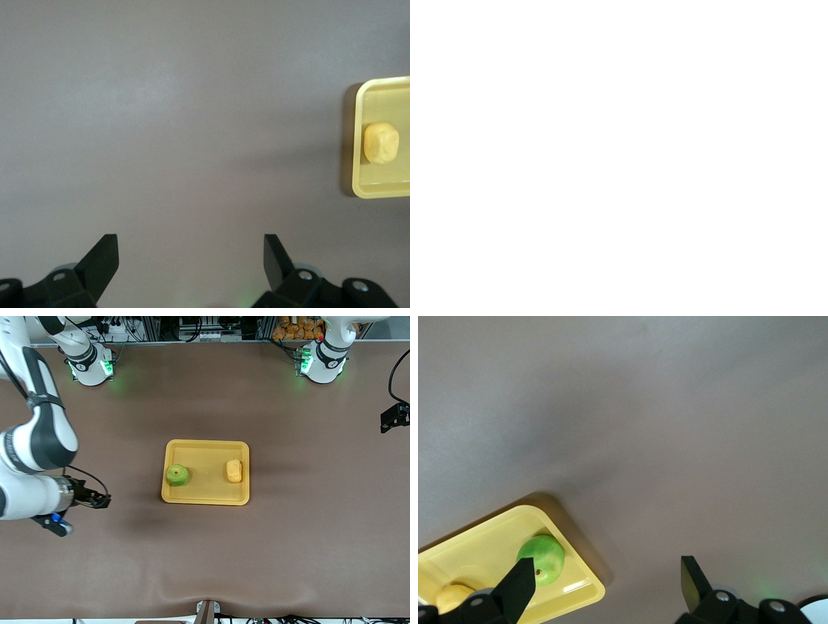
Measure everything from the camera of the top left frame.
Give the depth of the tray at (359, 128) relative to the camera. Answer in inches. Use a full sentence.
The tray at (359, 128) lies at roughly 20.9 inches from the camera.
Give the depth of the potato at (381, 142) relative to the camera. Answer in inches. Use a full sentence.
The potato at (381, 142) lies at roughly 20.5 inches from the camera.
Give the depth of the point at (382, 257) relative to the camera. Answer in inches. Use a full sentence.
The point at (382, 257) lies at roughly 23.7 inches from the camera.
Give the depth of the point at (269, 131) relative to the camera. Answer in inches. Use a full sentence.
The point at (269, 131) lies at roughly 22.1 inches from the camera.
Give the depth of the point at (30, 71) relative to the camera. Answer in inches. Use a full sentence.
The point at (30, 71) lies at roughly 22.2 inches from the camera.
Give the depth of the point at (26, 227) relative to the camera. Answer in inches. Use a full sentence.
The point at (26, 227) lies at roughly 25.4 inches from the camera.
